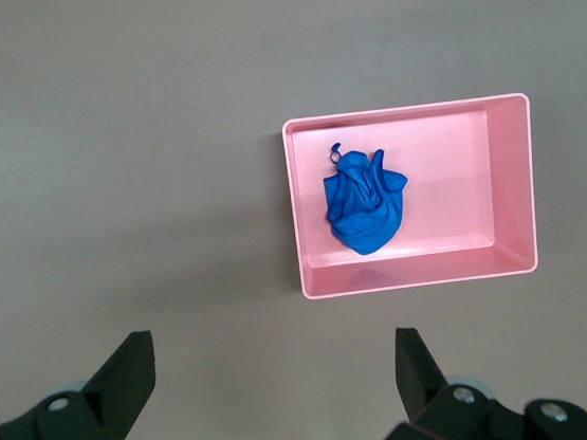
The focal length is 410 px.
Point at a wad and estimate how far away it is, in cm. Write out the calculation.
Location: (365, 201)
Edge pixels: (355, 251), (369, 159)
Span in pixels = √((369 − 355)² + (251 − 159)²) = 93 px
Real span ≈ 14.2 cm
Depth = focal length × real span / span in pixels = 410 × 14.2 / 93 = 62.6 cm
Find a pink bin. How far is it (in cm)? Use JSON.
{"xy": [510, 186], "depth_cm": 59.3}
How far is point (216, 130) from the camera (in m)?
0.621
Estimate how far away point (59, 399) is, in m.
0.105
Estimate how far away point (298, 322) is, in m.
0.660
